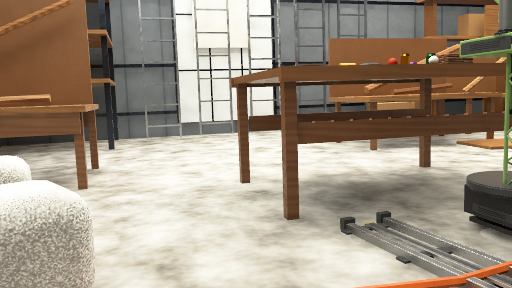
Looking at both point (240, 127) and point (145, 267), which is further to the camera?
point (240, 127)

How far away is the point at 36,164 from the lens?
4953mm

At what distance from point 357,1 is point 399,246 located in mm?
7735

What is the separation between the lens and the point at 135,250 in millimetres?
2021

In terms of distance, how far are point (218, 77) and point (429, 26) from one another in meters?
3.970

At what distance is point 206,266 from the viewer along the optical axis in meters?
1.801

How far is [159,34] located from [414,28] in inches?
208.43

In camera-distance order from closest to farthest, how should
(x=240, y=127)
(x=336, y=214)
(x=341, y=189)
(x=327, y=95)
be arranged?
1. (x=336, y=214)
2. (x=341, y=189)
3. (x=240, y=127)
4. (x=327, y=95)

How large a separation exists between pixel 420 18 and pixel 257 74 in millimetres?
7592

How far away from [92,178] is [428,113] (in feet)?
10.162

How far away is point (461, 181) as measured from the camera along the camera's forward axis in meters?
3.278

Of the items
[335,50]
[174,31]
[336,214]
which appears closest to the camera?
[336,214]

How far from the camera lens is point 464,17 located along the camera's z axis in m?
7.945

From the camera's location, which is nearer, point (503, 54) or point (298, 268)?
point (298, 268)

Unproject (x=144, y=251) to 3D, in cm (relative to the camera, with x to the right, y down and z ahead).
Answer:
(-51.8, 49.9, 200.3)

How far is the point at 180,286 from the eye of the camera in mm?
1618

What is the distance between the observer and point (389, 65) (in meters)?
2.429

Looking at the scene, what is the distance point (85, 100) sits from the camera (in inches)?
173.65

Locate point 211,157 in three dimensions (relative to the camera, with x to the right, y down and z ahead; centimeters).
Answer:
(-52.0, 15.8, 503.9)

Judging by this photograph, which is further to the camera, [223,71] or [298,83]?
[223,71]

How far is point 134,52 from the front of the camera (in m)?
7.695

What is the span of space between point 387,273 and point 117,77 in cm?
689.3

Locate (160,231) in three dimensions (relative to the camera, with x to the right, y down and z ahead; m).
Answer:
(-0.508, 0.466, 2.297)
